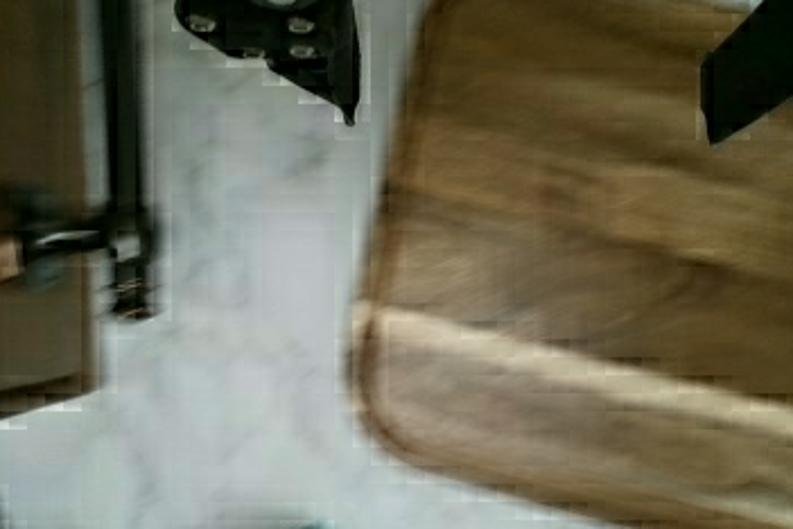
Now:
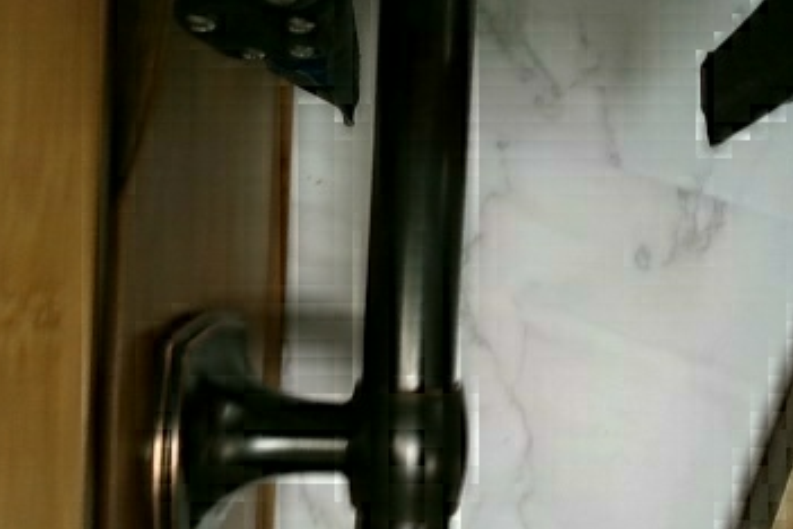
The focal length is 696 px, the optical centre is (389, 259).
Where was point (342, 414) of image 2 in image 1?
[97, 222]
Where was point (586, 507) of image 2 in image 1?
[272, 307]
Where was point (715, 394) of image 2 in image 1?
[335, 238]
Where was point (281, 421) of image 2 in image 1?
[67, 226]
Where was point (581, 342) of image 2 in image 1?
[264, 217]
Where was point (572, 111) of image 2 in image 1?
[250, 94]
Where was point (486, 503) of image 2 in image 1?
[218, 311]
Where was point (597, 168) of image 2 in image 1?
[265, 123]
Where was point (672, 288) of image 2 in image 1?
[308, 184]
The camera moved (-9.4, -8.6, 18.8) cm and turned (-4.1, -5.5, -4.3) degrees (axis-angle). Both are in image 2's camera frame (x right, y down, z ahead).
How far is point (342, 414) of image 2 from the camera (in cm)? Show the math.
Same point in image 1: (97, 222)
Lens distortion: small
Corrected for the turn = (97, 222) rotated by (4.1, 5.5, 4.3) degrees = (176, 155)
Parallax in y = 155 - 414 = -259 px
Pixels from centre = 155 - 259 = -104 px
Depth = (focal length * move down - pixels from centre * move ahead) / parallax = (696 * (-8.6) - (-104) * 18.8) / (-259) = (-5985.6 - (-1955.2)) / (-259) = -4030.4 / (-259) = 15.6 cm
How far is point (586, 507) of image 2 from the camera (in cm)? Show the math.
Same point in image 1: (272, 307)
Lens distortion: small
Corrected for the turn = (272, 307) rotated by (4.1, 5.5, 4.3) degrees = (339, 251)
Parallax in y = 251 - 507 = -256 px
Pixels from centre = 251 - 259 = -8 px
Depth = (focal length * move down - pixels from centre * move ahead) / parallax = (696 * (-8.6) - (-8) * 18.8) / (-256) = (-5985.6 - (-150.4)) / (-256) = -5835.2 / (-256) = 22.8 cm
